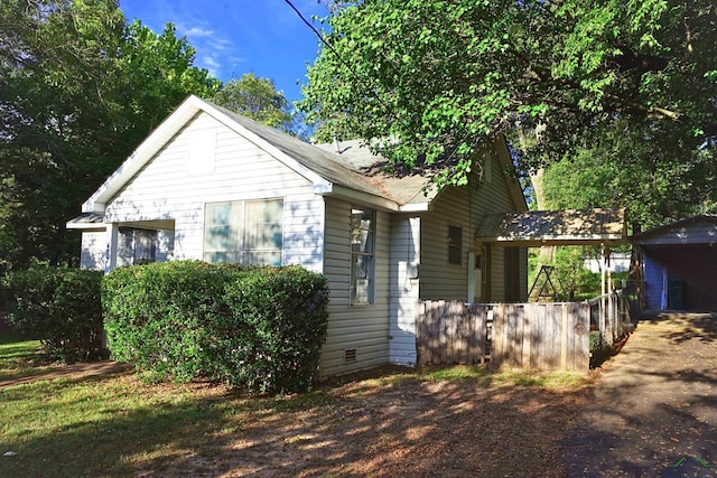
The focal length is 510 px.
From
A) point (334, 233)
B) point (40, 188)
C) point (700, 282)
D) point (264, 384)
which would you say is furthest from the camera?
point (700, 282)

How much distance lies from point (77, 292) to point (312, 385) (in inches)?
215

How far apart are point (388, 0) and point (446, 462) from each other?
25.3ft

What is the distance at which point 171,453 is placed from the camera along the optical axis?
5426 millimetres

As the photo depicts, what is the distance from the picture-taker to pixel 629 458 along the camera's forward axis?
5059mm

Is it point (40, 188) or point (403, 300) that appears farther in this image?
point (40, 188)

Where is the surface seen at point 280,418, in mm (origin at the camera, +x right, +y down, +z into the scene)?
(-1031, 2373, 6750)

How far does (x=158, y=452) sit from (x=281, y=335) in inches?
92.3

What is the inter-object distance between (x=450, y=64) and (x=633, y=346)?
23.1 feet

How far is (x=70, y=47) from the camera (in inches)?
467

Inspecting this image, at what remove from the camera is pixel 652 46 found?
7.62m

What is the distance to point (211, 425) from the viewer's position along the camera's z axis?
21.0 feet

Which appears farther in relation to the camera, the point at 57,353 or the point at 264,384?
the point at 57,353

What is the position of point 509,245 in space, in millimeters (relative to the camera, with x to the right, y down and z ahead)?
(4448, 198, 15055)

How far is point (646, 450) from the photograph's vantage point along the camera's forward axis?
5258 millimetres

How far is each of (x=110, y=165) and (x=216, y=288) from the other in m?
12.8

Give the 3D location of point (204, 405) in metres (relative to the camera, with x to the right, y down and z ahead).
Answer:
(-2.21, 2.39, 7.31)

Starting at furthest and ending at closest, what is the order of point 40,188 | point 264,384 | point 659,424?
1. point 40,188
2. point 264,384
3. point 659,424

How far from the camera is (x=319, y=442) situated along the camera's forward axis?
579 centimetres

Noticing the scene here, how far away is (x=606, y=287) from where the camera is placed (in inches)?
503

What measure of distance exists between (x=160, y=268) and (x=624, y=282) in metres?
16.2

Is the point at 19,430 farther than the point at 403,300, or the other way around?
the point at 403,300

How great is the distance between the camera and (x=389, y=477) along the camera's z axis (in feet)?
15.5
